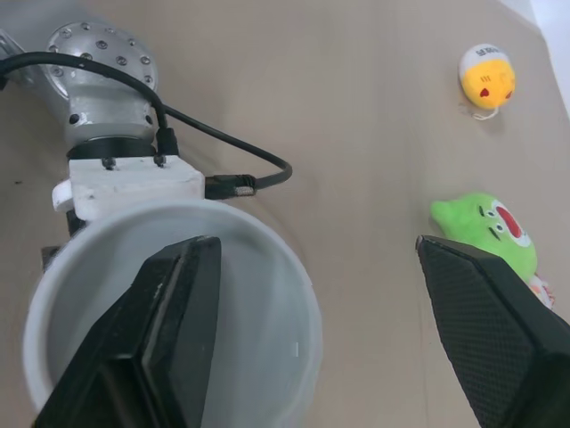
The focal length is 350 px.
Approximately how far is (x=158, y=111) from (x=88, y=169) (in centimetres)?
7.7

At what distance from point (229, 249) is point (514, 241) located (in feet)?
1.059

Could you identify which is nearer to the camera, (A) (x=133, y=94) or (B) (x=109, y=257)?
(B) (x=109, y=257)

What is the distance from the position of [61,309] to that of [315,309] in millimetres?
62

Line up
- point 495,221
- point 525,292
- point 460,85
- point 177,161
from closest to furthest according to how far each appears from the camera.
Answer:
point 525,292, point 177,161, point 495,221, point 460,85

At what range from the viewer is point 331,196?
31.5cm

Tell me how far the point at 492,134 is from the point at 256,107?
1.133 feet

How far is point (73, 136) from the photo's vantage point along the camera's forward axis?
18.4 centimetres

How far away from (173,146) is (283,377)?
6.57 inches

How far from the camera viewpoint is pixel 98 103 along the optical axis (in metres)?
0.186

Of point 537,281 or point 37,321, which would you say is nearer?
point 37,321

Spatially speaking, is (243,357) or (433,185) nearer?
(243,357)

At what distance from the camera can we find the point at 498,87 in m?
0.443

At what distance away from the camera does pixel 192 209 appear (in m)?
0.093

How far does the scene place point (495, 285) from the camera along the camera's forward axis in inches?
2.68

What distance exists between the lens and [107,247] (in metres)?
0.084

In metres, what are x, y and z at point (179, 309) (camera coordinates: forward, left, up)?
(0.065, 0.020, -0.018)

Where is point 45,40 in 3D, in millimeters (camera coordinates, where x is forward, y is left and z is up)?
(184, 127, 92)

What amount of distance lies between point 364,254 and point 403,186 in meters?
0.098

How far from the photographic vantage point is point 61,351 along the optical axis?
0.075m

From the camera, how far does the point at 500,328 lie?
0.065m

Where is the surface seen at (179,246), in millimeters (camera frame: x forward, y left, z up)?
(84, 26, -8)

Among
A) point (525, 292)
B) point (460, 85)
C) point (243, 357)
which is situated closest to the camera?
point (525, 292)
